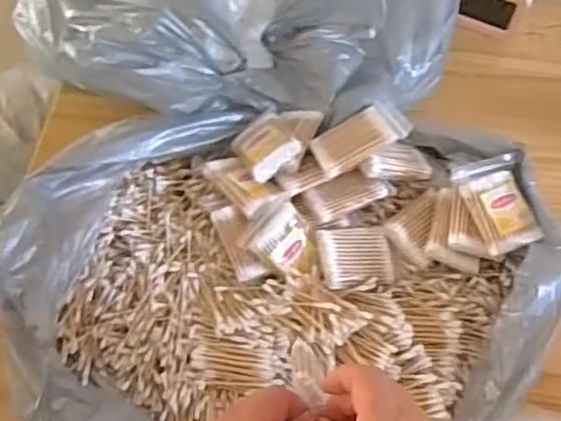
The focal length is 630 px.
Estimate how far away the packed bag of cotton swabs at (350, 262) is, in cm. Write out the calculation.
Edge pixels: (318, 260), (392, 260)
Physical span ≈ 7.0 cm
Span in the image = 392 - 318 = 74 px
Distance = focal length * physical span / span in the image = 630 * 7.0 / 74 = 59.6 cm
